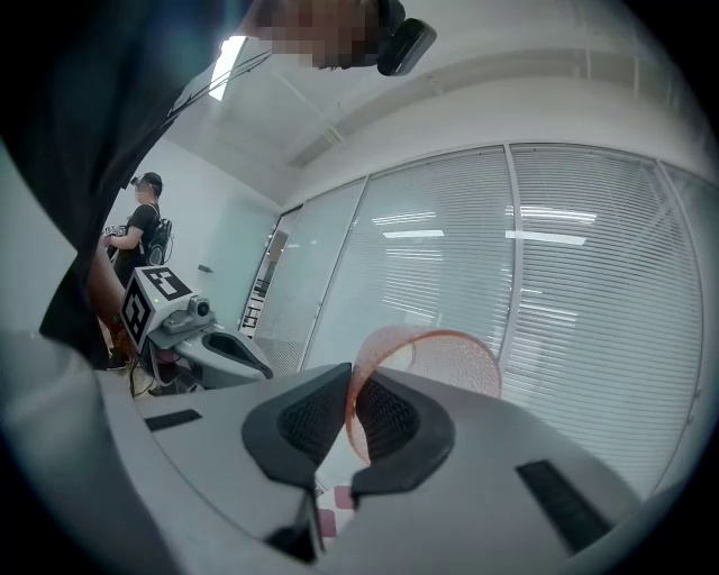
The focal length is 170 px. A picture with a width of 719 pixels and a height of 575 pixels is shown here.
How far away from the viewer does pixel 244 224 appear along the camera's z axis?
2405 mm

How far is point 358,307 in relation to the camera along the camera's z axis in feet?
3.407

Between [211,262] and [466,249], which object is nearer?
[466,249]

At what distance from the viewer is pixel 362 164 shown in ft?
5.126

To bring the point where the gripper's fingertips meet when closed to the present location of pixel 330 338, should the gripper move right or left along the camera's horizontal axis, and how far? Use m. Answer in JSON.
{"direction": "left", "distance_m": 0.173}

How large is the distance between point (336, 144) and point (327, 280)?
84.34 inches

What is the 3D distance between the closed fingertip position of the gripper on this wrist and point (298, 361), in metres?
1.315

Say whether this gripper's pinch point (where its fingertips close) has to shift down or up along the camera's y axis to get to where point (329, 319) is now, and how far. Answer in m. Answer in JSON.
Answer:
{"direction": "down", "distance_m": 0.199}

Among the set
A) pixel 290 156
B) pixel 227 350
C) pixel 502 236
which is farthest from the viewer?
pixel 290 156

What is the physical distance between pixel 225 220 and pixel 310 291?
2.143 meters

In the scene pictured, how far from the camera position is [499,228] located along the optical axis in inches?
25.39

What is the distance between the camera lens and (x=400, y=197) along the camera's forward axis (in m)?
1.112

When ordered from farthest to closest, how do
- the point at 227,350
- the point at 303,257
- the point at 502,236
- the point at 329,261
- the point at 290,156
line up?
the point at 290,156, the point at 303,257, the point at 329,261, the point at 502,236, the point at 227,350

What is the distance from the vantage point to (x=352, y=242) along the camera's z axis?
1270mm

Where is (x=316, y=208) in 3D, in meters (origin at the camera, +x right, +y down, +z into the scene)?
(-0.492, -0.893, 1.886)

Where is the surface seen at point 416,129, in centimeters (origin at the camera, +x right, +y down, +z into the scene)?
(55.3, -145.5, 122.8)

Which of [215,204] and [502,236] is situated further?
[215,204]

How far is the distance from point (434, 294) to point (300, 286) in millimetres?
1157

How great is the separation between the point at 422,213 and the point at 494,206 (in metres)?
0.408

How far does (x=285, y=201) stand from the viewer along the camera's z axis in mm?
2838

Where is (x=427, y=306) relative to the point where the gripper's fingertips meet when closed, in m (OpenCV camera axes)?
(0.343, 0.056, 0.673)

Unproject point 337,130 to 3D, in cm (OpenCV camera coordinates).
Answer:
(-27.8, -211.9, 187.3)

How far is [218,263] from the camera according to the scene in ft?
7.219

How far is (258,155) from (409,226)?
324.6 cm

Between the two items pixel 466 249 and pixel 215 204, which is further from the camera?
pixel 215 204

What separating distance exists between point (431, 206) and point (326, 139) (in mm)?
2569

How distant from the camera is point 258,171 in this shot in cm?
248.1
